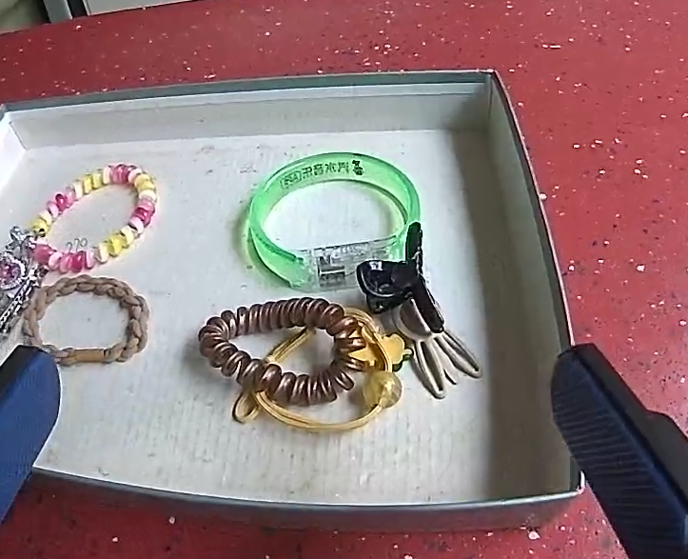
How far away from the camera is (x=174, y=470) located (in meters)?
0.196

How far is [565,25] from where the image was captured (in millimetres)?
372

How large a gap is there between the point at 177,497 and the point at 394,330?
0.102 m

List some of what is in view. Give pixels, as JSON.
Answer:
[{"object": "green bangle", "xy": [334, 221]}]

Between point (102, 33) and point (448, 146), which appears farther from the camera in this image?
point (102, 33)

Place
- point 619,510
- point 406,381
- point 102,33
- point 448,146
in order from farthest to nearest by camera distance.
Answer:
point 102,33
point 448,146
point 406,381
point 619,510

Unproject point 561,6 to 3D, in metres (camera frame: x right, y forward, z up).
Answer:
(0.172, 0.391, 0.202)

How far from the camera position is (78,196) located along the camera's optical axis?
28.6 centimetres

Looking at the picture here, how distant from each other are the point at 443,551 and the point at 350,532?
0.102ft

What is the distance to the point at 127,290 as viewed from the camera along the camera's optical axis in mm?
238

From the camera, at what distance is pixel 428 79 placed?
0.924 ft

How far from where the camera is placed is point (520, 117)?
1.016ft

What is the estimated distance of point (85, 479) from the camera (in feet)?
0.524

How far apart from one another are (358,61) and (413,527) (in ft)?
0.944

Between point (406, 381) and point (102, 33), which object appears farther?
point (102, 33)

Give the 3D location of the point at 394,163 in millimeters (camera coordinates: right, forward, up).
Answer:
(26, 289, 58)

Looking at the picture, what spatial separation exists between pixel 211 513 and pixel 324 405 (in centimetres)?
5.8

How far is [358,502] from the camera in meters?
0.186
